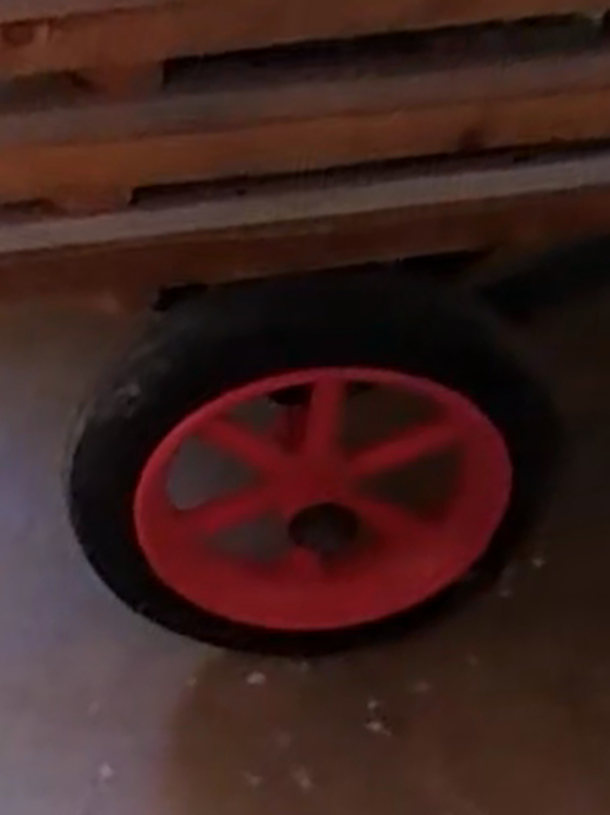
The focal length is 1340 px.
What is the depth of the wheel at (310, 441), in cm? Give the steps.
Endpoints: (67, 465), (553, 465)
Real size ~ 28.7 cm
Apparent size = 553 - 67 = 486 px
Depth = focal length * real size / apparent size = 1340 * 28.7 / 486 = 79.1 cm
